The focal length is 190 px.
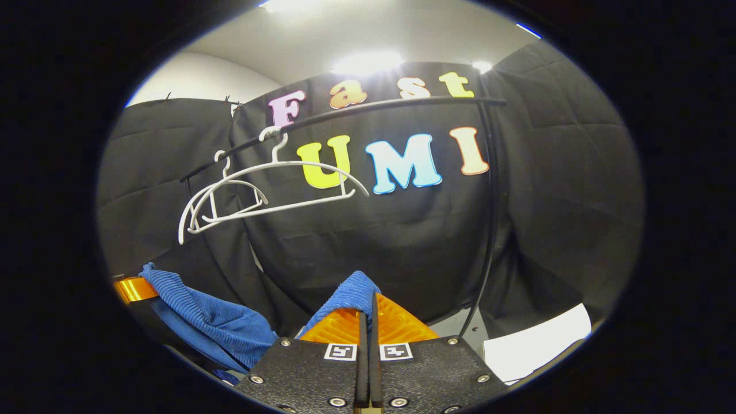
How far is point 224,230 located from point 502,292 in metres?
1.894

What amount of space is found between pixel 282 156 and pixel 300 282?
3.092 ft

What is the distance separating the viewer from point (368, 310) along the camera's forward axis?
113 mm

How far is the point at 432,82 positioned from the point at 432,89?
0.076 meters

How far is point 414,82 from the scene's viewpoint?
33.66 inches

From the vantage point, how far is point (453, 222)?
94.2 centimetres

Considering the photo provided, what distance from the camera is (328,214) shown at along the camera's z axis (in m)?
0.995

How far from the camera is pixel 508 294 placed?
839 mm

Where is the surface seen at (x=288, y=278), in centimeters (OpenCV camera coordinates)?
(-54.0, 51.1, 108.2)

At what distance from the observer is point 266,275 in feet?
3.540

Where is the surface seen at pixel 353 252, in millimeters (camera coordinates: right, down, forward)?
(-87, 255, 1000)

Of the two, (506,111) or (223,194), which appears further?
(223,194)

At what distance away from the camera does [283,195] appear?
3.446ft

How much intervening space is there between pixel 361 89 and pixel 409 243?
3.608ft

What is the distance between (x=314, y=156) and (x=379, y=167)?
0.406 metres

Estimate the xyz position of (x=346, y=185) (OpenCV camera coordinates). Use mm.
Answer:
(-126, -166, 1008)

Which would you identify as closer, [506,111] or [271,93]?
[506,111]

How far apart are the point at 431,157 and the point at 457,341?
0.993 meters

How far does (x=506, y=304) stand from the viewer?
32.36 inches

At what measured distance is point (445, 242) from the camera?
3.150ft
